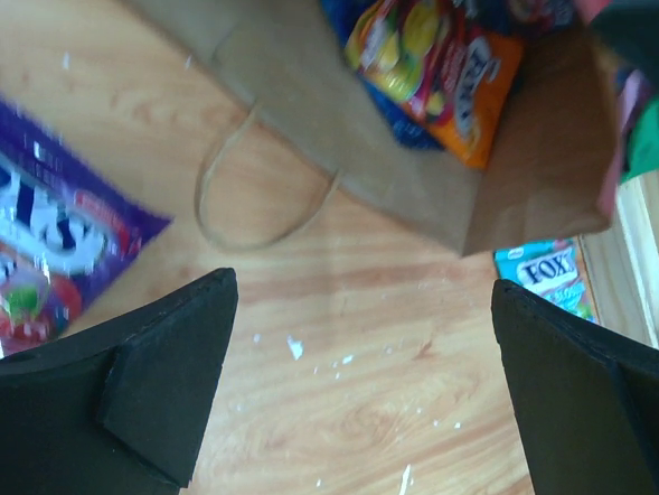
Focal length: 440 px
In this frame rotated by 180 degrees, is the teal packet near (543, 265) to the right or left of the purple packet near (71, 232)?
left

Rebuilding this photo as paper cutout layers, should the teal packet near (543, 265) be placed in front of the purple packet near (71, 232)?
no

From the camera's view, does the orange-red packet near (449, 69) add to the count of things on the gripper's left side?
no

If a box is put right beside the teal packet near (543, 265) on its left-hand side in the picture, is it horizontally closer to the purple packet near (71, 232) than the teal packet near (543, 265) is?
yes

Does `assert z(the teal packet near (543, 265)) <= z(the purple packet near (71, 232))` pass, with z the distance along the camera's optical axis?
no

